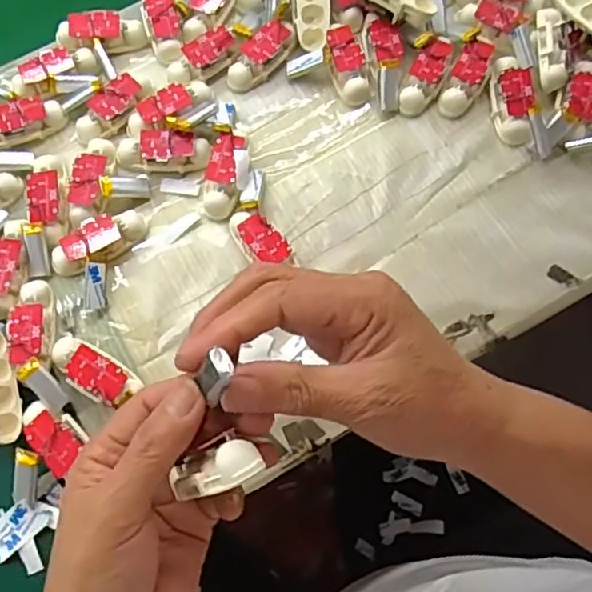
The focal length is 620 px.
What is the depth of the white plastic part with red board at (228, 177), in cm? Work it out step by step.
Edges: (239, 135), (211, 220)
Actual size: about 5.9 cm
Size in pixels = sqrt((239 - 211)^2 + (220 - 135)^2) = 89 px
Depth = focal length * actual size / size in pixels = 620 * 5.9 / 89 = 41.1 cm
